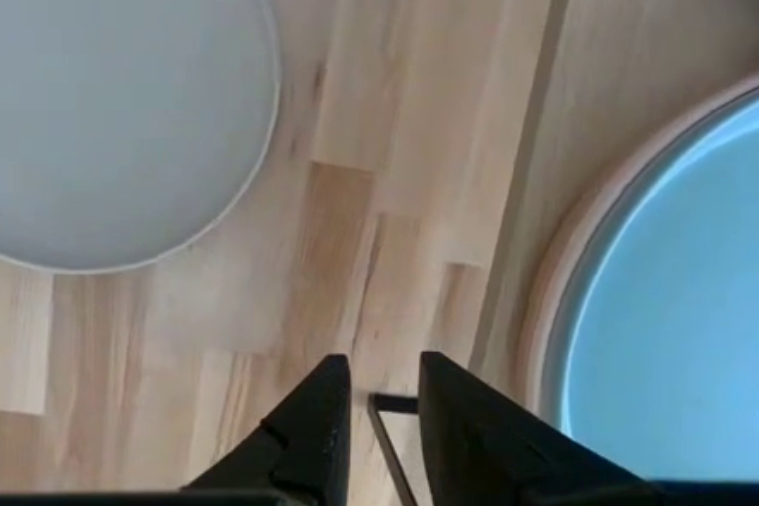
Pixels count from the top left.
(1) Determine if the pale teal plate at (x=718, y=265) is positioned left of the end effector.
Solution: no
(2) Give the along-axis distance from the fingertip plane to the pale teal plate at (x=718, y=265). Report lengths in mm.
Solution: 74 mm
